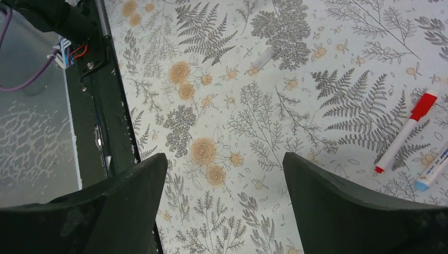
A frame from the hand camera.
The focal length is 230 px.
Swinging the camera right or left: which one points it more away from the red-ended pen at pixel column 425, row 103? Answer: left
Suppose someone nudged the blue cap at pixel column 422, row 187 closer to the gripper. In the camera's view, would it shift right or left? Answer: left
